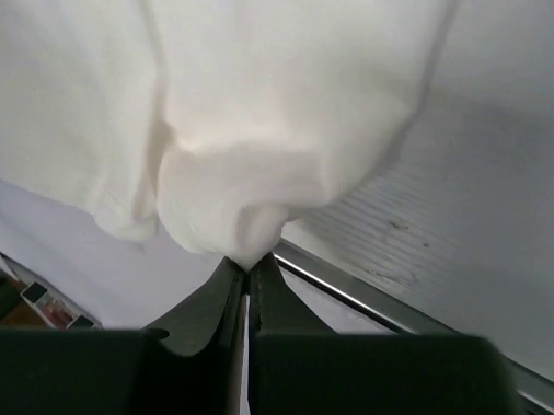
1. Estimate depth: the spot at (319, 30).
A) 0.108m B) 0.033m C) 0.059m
A) 0.108m
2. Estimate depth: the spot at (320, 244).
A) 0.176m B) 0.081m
A) 0.176m
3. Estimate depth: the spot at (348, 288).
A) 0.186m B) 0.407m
A) 0.186m
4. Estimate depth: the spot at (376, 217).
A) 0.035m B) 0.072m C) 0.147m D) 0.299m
C) 0.147m
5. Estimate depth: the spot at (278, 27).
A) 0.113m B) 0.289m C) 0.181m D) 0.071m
A) 0.113m
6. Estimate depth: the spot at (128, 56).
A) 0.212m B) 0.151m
B) 0.151m
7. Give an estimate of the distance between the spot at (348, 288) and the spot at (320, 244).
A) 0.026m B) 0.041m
A) 0.026m
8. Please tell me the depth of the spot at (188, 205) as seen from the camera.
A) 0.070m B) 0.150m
B) 0.150m
